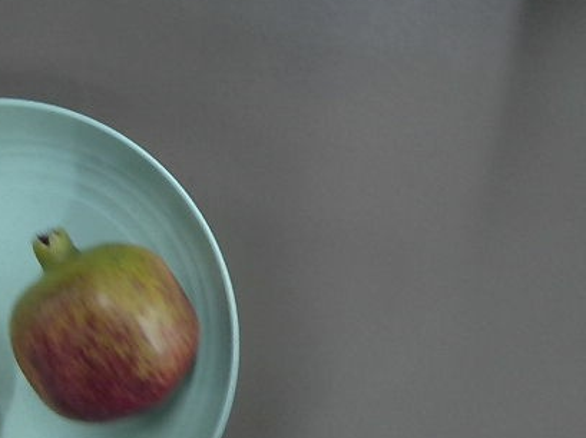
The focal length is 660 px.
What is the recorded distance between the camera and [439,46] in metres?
0.33

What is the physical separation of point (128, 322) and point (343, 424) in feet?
0.41

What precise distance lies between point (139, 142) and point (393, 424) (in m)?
0.19

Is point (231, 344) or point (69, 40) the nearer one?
point (231, 344)

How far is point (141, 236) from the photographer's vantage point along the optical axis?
12.76 inches

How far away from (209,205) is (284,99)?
0.212 feet

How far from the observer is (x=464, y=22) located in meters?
0.33

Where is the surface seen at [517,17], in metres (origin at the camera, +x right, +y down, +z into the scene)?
(0.111, -0.100, 0.326)

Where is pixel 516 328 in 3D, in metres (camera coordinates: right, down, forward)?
(0.110, 0.054, 0.326)

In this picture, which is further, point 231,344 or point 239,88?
point 239,88

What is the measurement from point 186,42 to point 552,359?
9.47 inches

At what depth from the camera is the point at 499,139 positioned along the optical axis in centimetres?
32.7

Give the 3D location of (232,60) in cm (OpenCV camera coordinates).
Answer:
(-3.0, -7.9, 33.1)

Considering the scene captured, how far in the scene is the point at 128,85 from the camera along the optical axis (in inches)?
13.10

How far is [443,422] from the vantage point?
32.8 cm

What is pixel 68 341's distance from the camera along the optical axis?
0.881 feet

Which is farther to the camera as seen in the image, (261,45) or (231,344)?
(261,45)

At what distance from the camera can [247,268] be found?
332 mm

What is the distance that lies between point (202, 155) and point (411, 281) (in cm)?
12.2

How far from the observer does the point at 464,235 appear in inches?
12.89

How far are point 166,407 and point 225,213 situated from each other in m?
0.10
